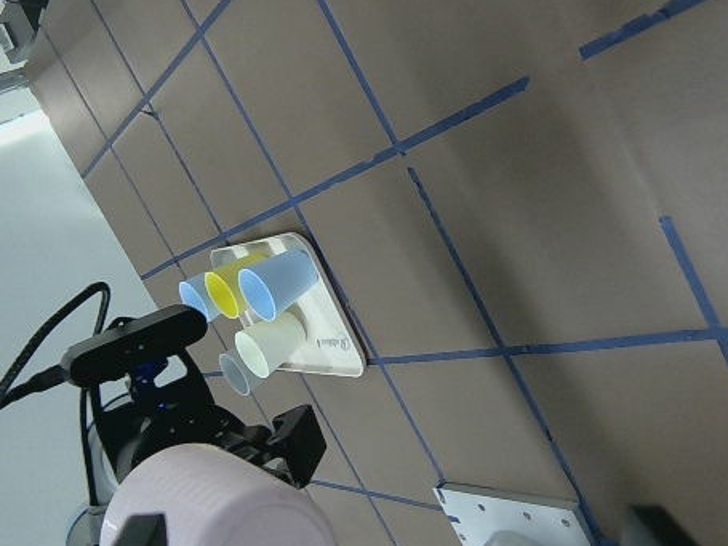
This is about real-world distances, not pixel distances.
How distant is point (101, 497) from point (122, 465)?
119 millimetres

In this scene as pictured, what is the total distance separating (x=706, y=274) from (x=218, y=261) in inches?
31.38

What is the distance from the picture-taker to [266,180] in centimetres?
97.1

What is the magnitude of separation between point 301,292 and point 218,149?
23.7cm

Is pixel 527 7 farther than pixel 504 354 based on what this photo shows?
No

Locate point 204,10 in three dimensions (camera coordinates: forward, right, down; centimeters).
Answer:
(88.8, -19.3, -31.7)

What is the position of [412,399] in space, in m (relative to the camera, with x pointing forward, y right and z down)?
(0.970, 0.062, 0.164)

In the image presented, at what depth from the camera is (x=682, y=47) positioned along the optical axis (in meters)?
0.496

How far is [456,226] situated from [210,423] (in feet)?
1.263

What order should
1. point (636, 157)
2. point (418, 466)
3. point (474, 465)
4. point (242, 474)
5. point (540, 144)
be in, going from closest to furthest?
point (242, 474), point (636, 157), point (540, 144), point (474, 465), point (418, 466)

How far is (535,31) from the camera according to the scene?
57.1 cm

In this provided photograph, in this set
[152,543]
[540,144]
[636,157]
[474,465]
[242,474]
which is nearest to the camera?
[152,543]

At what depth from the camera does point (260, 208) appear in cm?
102.4

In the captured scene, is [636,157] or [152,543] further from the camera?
[636,157]

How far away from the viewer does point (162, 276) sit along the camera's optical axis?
1.452 meters

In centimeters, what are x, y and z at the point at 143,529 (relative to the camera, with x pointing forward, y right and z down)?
(13.7, -4.1, 4.7)

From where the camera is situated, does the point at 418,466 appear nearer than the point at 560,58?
No

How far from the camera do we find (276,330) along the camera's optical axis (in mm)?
1069

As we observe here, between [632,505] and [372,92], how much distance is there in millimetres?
488

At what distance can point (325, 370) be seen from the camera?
3.613 feet

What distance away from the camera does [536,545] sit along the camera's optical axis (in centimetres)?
89.6

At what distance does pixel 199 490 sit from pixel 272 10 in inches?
24.87

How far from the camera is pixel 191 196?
1.170 m
